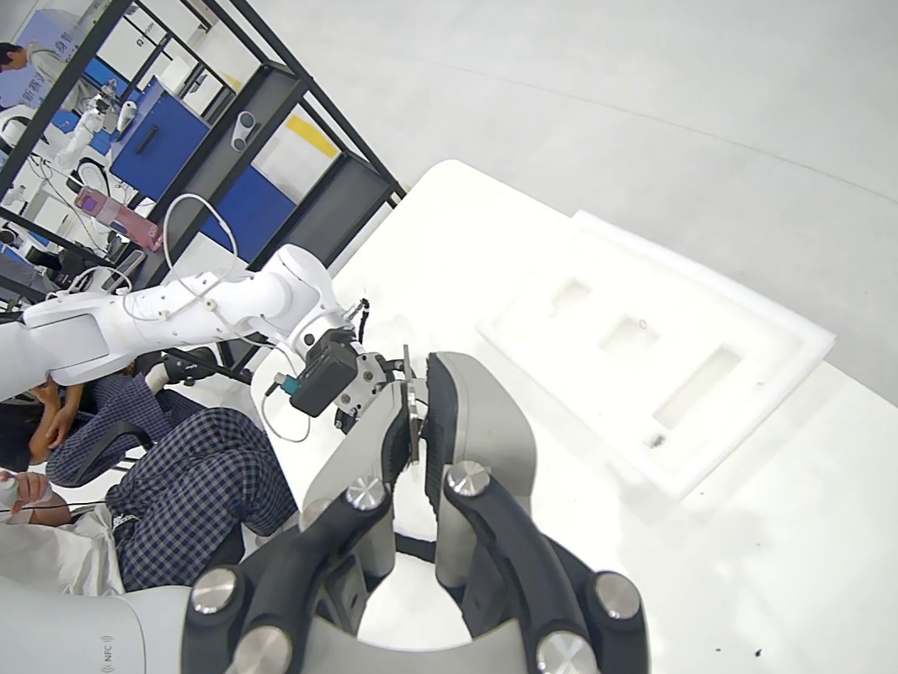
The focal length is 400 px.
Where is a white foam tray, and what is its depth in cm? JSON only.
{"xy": [662, 353], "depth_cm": 41.0}
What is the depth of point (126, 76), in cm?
326.8
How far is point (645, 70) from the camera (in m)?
1.334
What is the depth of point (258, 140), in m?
0.954
